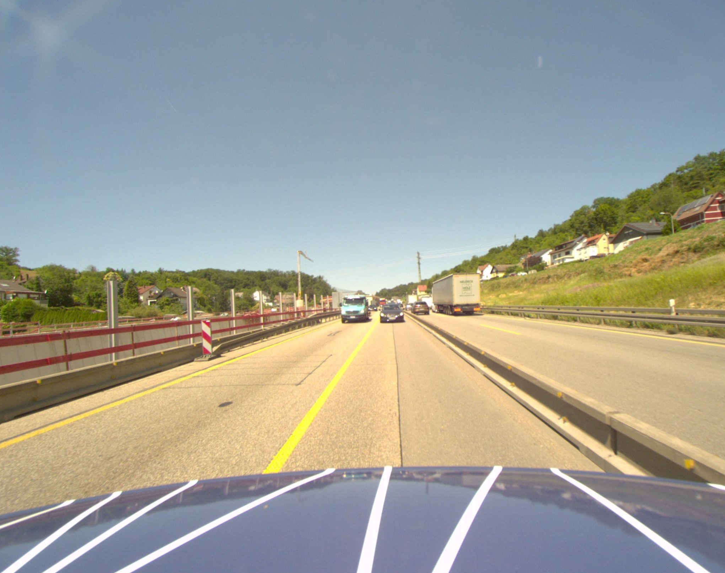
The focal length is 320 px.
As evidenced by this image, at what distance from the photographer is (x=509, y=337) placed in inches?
503

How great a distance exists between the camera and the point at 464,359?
26.3ft

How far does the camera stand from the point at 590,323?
15.4 m

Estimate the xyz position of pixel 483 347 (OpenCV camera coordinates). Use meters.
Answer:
(4.13, 2.08, 10.53)

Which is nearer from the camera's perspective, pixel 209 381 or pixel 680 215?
pixel 209 381

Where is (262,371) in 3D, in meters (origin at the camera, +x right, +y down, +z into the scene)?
(-2.54, 2.21, 8.50)

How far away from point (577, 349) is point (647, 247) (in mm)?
45565

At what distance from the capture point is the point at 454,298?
2948 cm

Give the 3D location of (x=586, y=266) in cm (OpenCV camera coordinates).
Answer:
(4985, -456, 6826)

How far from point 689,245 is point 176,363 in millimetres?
49693

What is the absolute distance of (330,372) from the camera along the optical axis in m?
7.98

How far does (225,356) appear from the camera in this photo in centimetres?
1144

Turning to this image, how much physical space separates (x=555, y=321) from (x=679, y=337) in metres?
8.09

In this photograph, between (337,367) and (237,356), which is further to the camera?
(237,356)

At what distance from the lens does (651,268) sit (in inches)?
1421

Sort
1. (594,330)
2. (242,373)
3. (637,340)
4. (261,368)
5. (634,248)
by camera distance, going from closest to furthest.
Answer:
(242,373)
(261,368)
(637,340)
(594,330)
(634,248)

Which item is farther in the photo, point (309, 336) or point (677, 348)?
point (309, 336)

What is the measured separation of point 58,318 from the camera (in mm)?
69065

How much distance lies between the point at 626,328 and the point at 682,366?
761 centimetres

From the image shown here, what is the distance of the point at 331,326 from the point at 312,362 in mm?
14531

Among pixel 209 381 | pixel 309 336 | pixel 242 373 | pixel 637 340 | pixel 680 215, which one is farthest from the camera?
pixel 680 215

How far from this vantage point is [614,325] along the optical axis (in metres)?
13.7

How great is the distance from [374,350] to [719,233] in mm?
45608
